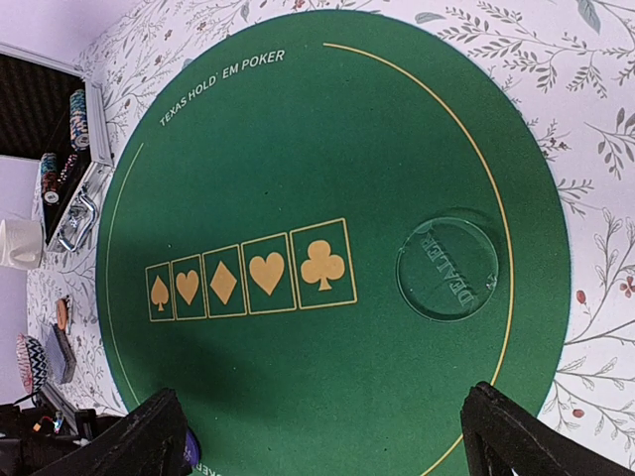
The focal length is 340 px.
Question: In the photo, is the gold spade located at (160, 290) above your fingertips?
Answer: yes

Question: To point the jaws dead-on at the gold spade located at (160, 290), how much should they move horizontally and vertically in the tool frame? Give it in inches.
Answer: left 6 in / down 4 in

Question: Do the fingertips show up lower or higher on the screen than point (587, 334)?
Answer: lower

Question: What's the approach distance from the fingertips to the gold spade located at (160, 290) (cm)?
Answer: ~19 cm

